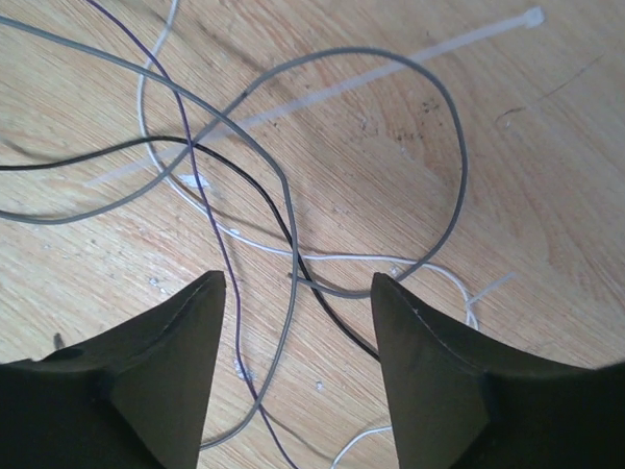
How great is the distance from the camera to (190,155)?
0.710 feet

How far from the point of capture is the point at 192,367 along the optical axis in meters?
0.11

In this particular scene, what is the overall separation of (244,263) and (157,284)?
51 millimetres

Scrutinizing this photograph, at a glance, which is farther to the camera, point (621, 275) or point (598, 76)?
point (621, 275)

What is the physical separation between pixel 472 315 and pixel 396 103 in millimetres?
128

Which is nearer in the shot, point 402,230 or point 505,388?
point 505,388

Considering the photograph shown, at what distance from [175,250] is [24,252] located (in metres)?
0.09

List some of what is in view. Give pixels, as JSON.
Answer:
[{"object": "zip tie", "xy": [483, 33]}]

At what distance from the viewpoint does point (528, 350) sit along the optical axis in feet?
0.81

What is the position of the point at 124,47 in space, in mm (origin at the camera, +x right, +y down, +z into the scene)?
(-95, -95, 204)

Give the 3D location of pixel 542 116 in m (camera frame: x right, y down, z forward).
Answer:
(0.122, -0.063, 0.215)

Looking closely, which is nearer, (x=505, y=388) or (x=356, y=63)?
(x=505, y=388)

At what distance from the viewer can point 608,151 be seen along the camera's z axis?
0.721ft

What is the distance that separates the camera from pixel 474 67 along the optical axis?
0.21 meters

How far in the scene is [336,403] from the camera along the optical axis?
0.825 feet

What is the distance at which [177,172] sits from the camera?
219mm

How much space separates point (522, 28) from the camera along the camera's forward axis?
0.20 m

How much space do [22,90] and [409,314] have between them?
225mm
